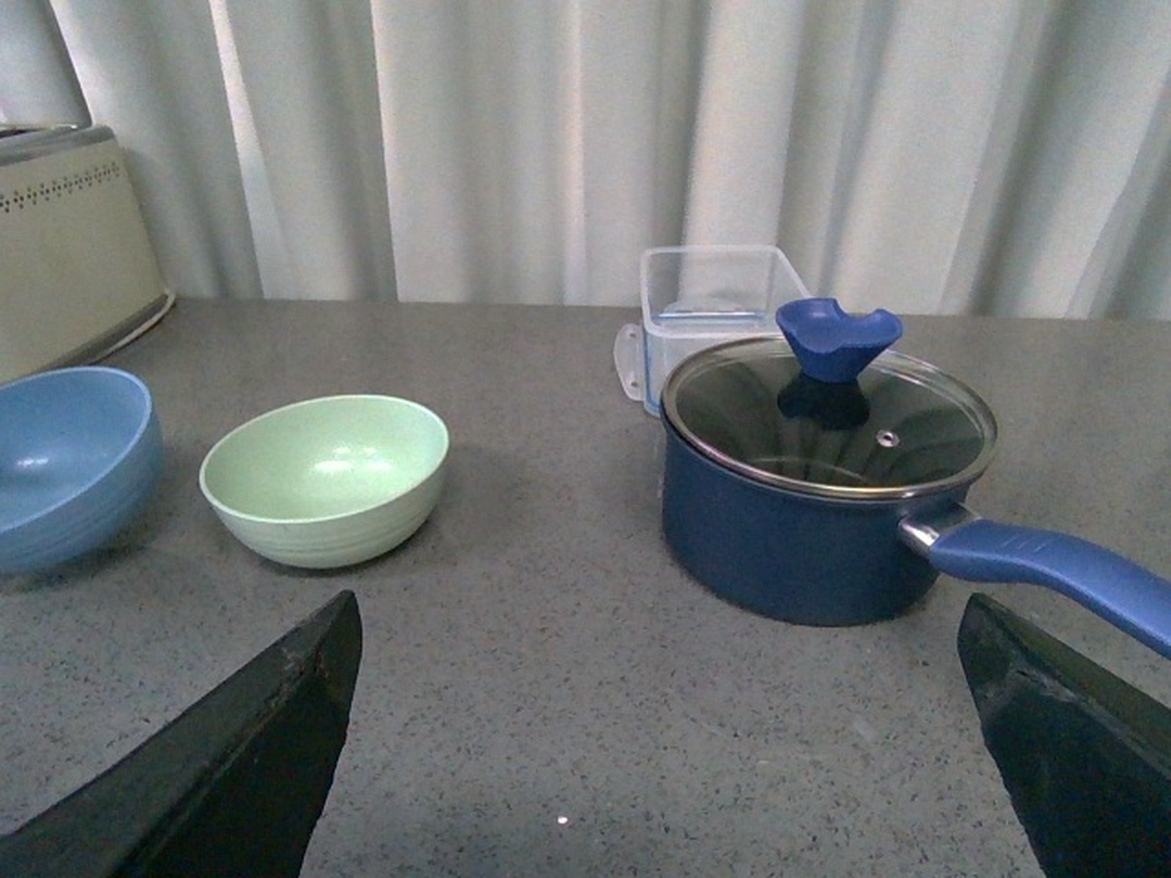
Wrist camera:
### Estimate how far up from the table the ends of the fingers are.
Around 8 inches.

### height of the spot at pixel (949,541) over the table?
Around 3 inches.

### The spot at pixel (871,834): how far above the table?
Around 0 inches.

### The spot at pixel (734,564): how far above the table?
Around 1 inch.

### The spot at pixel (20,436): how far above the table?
Around 2 inches.

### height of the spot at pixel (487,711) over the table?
Around 0 inches.

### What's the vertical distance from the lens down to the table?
Around 10 inches.

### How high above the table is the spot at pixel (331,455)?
Around 1 inch.

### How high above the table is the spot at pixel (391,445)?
Around 1 inch.

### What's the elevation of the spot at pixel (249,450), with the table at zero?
Around 2 inches.

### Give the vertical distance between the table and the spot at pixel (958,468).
Around 3 inches.

